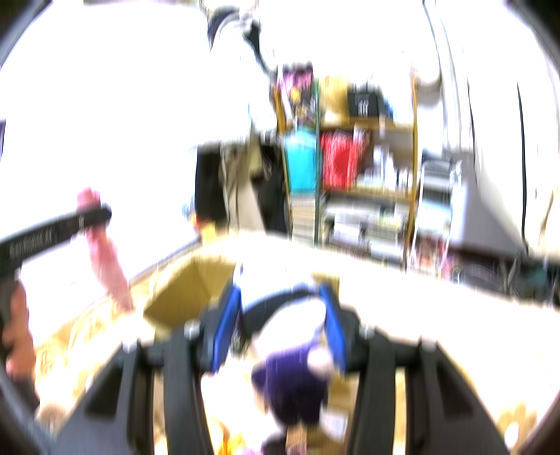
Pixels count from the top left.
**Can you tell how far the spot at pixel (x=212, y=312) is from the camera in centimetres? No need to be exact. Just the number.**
9

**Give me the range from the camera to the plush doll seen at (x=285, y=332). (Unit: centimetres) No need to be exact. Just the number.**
9

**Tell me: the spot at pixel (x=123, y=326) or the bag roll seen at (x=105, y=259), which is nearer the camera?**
bag roll seen at (x=105, y=259)

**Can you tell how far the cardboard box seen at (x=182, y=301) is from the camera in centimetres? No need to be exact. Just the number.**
32

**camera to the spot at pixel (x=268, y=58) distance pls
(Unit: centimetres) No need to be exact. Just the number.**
99

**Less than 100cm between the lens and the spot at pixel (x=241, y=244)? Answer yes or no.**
Yes.

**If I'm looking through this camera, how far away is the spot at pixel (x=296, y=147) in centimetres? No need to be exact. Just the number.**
99

